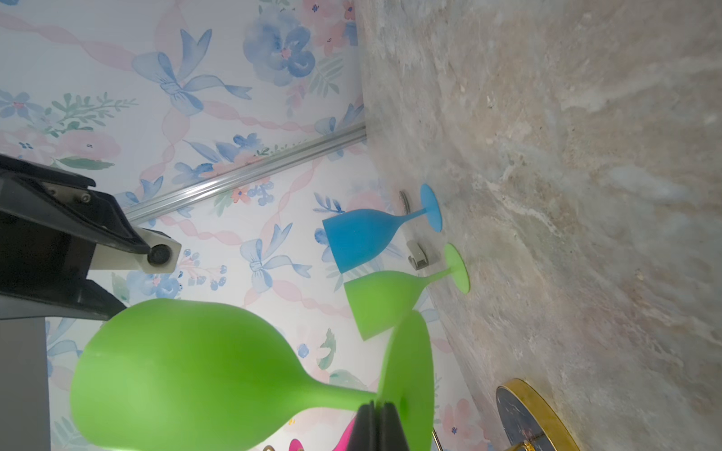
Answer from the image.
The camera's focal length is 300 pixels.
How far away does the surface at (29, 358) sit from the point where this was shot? 744 mm from the camera.
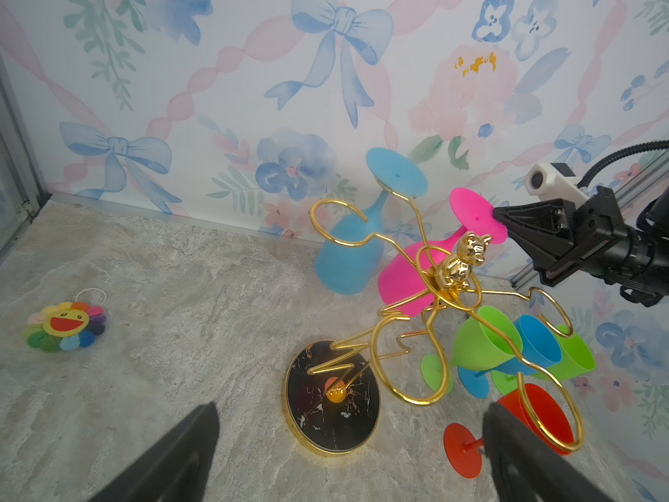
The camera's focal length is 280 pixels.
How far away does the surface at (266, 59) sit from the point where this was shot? 415 mm from the camera.
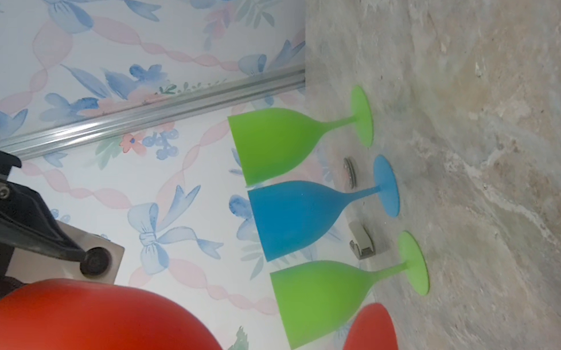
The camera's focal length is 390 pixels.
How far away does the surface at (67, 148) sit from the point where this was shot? 892 mm from the camera.
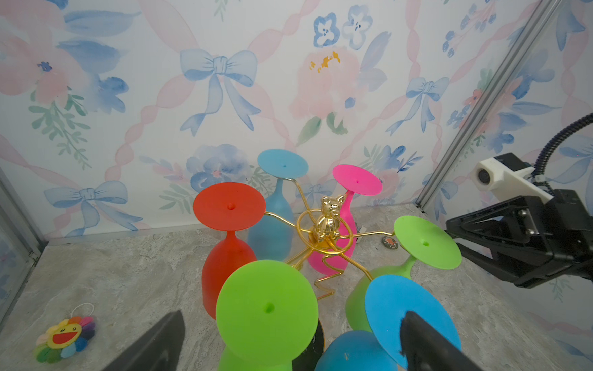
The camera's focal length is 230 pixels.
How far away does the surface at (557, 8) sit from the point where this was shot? 610 mm from the camera.
